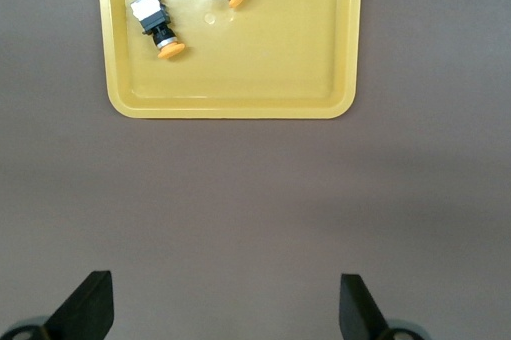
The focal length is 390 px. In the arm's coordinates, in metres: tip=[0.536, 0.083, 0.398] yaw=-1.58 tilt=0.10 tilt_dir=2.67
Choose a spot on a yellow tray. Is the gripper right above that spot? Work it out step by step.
Yellow tray: pixel (276, 57)
Going straight down, the gripper lands at: (257, 126)
Offset right in the picture ≈ 0.027 m
Offset up in the picture ≈ 0.096 m
Picture right, in the arm's axes = (cos(yaw), sin(yaw)) = (cos(-1.58), sin(-1.58)) = (-0.009, -1.000)
Picture up, in the arm's axes = (-sin(yaw), cos(yaw)) = (1.000, -0.009)
Move = offset right × picture right + offset up × picture up = 0.027 × (-0.009, -1.000) + 0.096 × (1.000, -0.009) = (0.096, -0.028) m
Goal = tip + move = (0.536, 0.083) + (0.096, -0.028) = (0.632, 0.055) m
Distance to move = √(0.096² + (-0.028)²) = 0.100 m
Lined up (within 0.02 m)? 0.100 ≥ 0.02, so no
